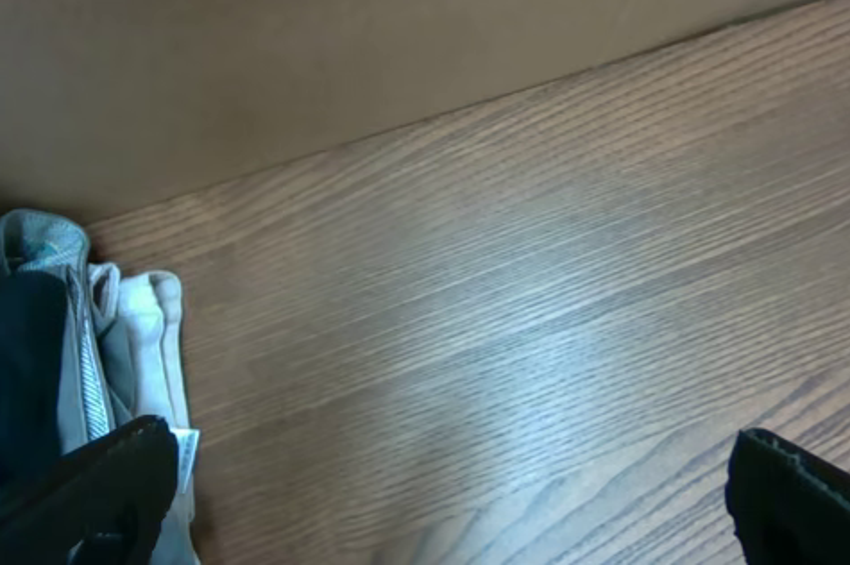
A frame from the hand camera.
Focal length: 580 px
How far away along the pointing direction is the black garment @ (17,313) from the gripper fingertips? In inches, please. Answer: 6.0 in
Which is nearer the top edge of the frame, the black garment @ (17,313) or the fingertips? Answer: The black garment @ (17,313)
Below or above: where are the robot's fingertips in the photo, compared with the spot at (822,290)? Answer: Below
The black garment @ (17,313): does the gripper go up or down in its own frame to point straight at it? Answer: Down
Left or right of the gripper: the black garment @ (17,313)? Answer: Left
